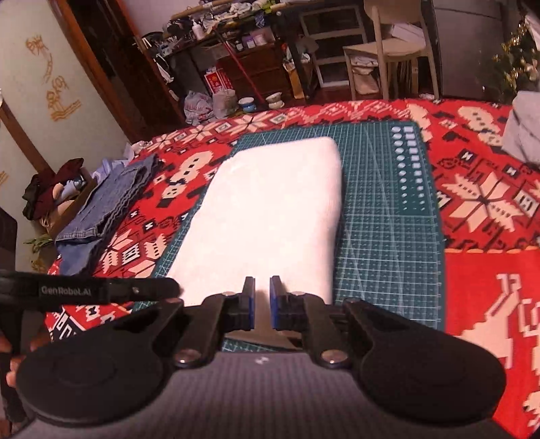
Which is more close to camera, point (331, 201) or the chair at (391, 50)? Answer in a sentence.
Between point (331, 201) and the chair at (391, 50), the one more in the foreground is point (331, 201).
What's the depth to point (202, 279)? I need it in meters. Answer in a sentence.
In camera coordinates, point (202, 279) has a depth of 0.184 m.
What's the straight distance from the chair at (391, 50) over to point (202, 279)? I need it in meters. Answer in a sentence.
The distance from the chair at (391, 50) to point (202, 279) is 1.264 m.
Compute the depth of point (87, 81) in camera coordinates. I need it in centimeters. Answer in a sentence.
The z-distance from the camera to point (87, 81) is 130.1 cm.
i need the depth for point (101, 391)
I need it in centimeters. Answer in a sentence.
Looking through the camera, point (101, 391) is about 3.5 cm away.
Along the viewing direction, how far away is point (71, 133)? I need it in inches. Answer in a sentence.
From the lens, point (71, 133) is about 49.9 in away.
